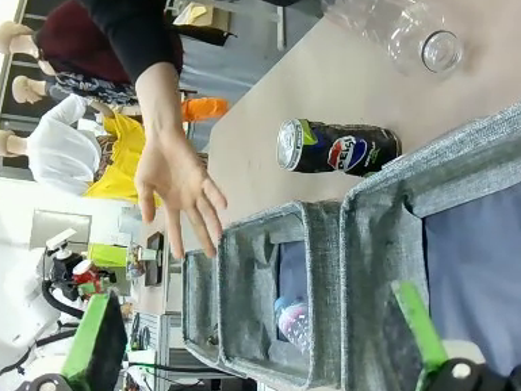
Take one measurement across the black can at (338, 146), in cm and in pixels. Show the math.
Actual size: about 4.7 cm
Opposite edges: (337, 169), (340, 126)
Apparent size = sqrt((340 - 337)^2 + (169 - 126)^2) = 43 px
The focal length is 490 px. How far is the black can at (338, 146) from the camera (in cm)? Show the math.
Distance from the camera = focal length * actual size / apparent size = 490 * 4.7 / 43 = 53.6 cm
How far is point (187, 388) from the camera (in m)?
2.324
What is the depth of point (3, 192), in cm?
550.9
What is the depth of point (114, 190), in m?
2.623
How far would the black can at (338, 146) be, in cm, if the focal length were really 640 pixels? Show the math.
Distance from the camera = focal length * actual size / apparent size = 640 * 4.7 / 43 = 70.0 cm
